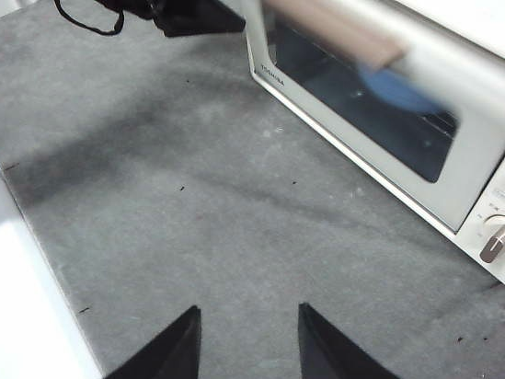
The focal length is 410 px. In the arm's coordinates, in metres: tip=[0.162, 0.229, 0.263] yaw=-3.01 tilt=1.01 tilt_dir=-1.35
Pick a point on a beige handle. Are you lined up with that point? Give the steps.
Beige handle: pixel (320, 18)
Spot straight below the gripper: below the picture
Error right in the picture ≈ 0.048 m
Error up in the picture ≈ 0.268 m
Picture right, in the arm's axes = (cos(yaw), sin(yaw)) = (cos(-3.01), sin(-3.01)) = (-0.991, -0.131)
Picture up, in the arm's axes = (-sin(yaw), cos(yaw)) = (0.131, -0.991)
Move = error right * picture right + error up * picture up = 0.048 * (-0.991, -0.131) + 0.268 * (0.131, -0.991) = (-0.012, -0.272) m
Target = tip + move = (0.162, 0.229) + (-0.012, -0.272) = (0.150, -0.043) m
Length of the move = sqrt((-0.012)^2 + (-0.272)^2) = 0.272 m
Lined up (within 0.02 m)? 0.272 >= 0.02, so no
